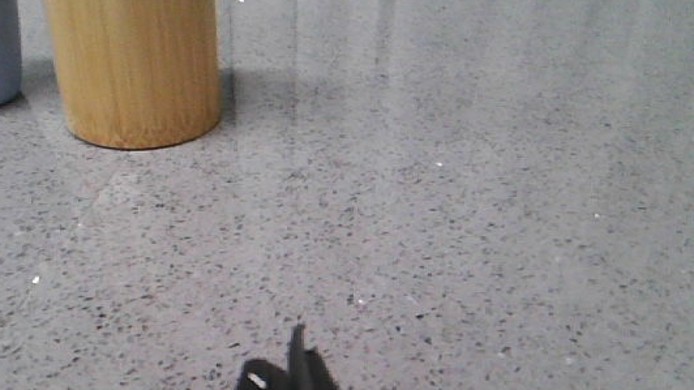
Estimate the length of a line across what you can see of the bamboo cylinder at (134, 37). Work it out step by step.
True size: about 7.6 cm
Edges: (52, 42), (215, 33)
Size in the image = sqrt((215 - 52)^2 + (42 - 33)^2) = 163 px
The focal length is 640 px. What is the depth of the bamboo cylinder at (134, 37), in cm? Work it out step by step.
Depth = focal length * true size / size in the image = 640 * 7.6 / 163 = 29.8 cm
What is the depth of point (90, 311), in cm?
21.6
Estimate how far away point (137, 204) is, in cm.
27.3
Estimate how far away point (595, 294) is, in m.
0.22
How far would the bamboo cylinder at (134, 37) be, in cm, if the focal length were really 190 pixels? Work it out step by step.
Depth = focal length * true size / size in the image = 190 * 7.6 / 163 = 8.9 cm
